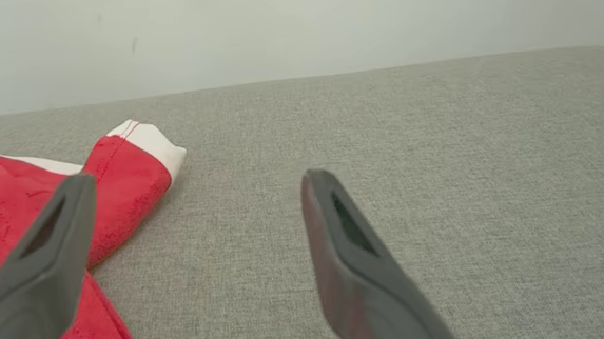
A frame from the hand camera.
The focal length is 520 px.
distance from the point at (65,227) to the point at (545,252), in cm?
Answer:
It's about 22 cm.
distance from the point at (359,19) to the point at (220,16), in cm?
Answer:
It's about 15 cm.
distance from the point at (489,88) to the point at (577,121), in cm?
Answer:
It's about 7 cm.
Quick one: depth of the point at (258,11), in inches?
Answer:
Somewhere near 22 in.
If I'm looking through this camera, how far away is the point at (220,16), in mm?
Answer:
561 mm from the camera.
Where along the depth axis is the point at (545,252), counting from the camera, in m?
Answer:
Approximately 0.25 m.
